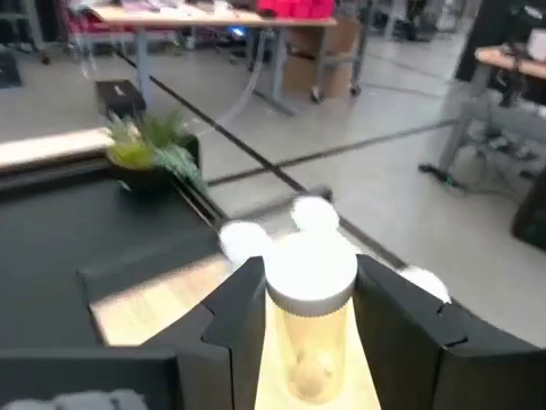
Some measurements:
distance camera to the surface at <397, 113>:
138.1 in
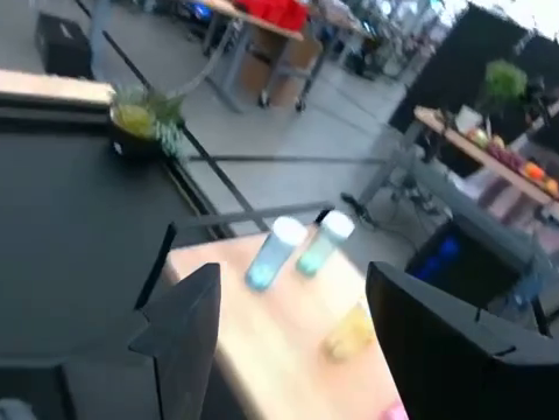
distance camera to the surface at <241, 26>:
128.1 in
